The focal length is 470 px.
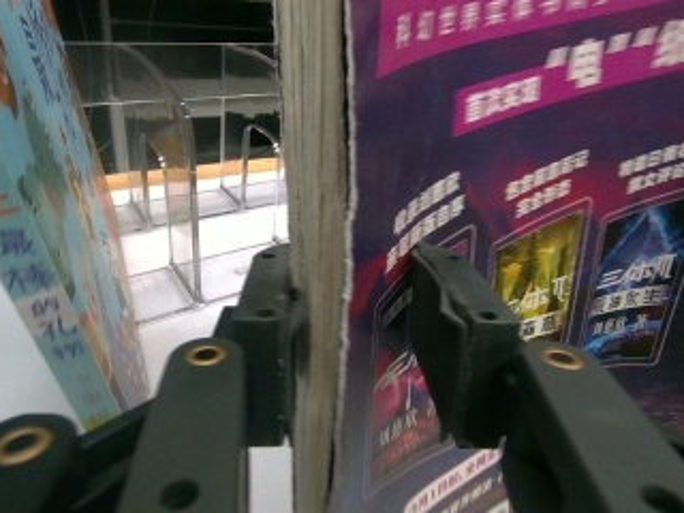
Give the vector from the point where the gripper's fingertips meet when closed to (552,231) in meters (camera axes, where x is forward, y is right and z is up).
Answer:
(0.032, 0.062, 0.015)

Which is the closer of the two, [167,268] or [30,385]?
[30,385]

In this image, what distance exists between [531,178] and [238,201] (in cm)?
29.0

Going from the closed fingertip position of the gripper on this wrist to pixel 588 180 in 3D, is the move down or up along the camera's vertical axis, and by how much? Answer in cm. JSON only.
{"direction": "up", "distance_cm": 3.1}

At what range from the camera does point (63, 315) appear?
0.308 ft

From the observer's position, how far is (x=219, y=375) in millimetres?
65

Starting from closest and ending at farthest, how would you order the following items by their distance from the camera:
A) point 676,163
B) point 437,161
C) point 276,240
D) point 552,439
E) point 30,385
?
1. point 552,439
2. point 437,161
3. point 676,163
4. point 30,385
5. point 276,240

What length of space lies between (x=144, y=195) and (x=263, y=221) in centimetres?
9.9

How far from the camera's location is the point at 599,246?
0.157m

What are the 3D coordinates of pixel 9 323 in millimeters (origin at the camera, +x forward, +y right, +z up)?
(243, -184, -37)

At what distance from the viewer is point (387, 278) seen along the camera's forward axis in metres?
0.090

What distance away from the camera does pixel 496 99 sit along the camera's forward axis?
11.9 cm

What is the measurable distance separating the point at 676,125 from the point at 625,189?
2.4 centimetres

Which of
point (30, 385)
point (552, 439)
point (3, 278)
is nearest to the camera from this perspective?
point (552, 439)

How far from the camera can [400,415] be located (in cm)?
12.9

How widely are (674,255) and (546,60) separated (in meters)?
0.093

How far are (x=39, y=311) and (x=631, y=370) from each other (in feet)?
0.661

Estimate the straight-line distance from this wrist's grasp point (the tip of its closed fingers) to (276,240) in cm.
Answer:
24.3

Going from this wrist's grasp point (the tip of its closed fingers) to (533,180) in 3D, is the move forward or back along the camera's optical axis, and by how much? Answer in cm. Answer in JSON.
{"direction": "forward", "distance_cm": 2.2}

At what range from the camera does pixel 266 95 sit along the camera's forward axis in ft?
1.239

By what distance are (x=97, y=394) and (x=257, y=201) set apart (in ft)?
1.013

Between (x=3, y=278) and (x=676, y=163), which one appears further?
(x=676, y=163)

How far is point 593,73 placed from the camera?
0.132m

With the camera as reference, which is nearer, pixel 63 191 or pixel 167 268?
pixel 63 191

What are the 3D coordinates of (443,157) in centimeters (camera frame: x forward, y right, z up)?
(11.4, 2.4, 2.4)

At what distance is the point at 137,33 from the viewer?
1.603m

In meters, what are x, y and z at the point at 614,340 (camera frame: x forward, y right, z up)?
(0.177, 0.100, -0.031)
